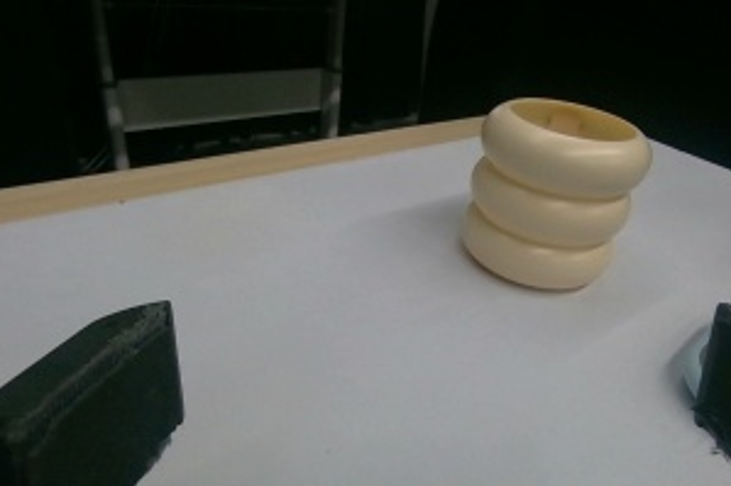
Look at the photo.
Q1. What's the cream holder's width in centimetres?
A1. Approximately 9.8 centimeters.

